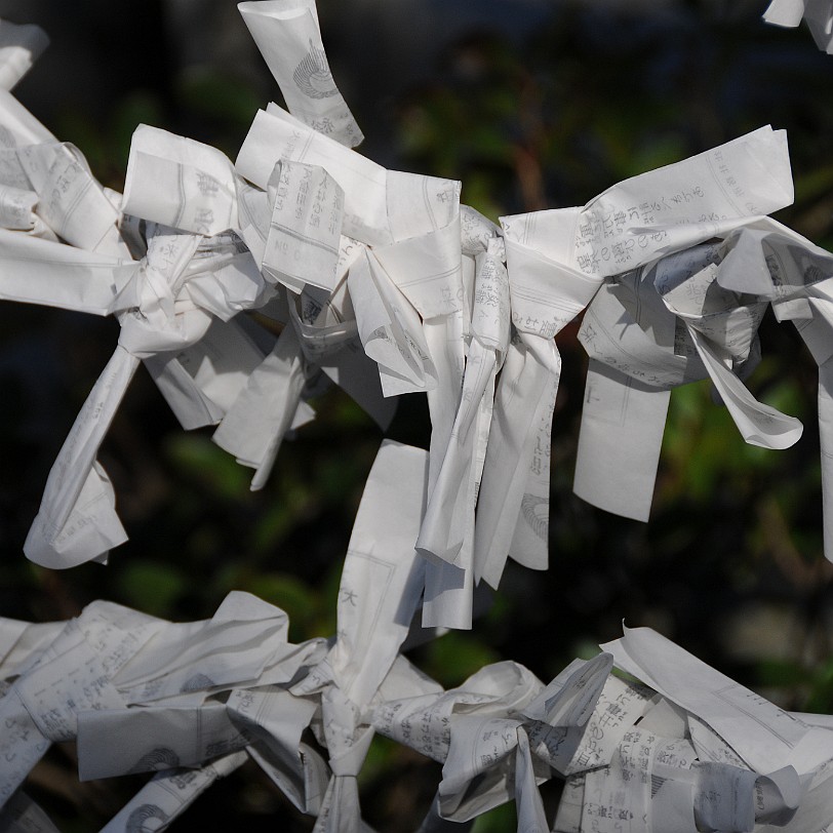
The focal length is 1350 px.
From where this photo was taken, how far away is the tied paper knot at [147, 330]? (in inches) 10.8
How long is the tied paper knot at [147, 330], measured along its longest visible side? (in inches) 3.0
